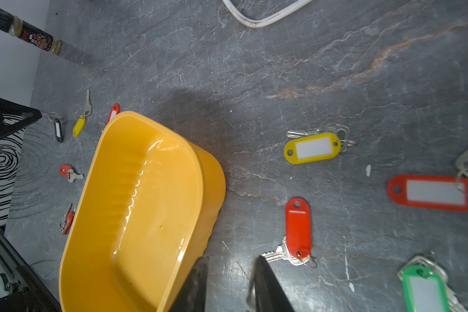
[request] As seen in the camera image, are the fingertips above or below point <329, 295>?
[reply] above
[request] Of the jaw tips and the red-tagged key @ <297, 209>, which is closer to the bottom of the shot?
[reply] the jaw tips
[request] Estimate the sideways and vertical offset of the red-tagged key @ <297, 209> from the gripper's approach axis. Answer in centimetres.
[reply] right by 6.1 cm / down by 3.7 cm
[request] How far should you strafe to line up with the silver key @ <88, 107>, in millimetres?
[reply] left by 281 mm
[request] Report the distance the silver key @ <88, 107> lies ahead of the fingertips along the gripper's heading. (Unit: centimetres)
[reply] 30.5 cm
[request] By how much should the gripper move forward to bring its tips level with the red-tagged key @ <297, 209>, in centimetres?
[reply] 7.6 cm
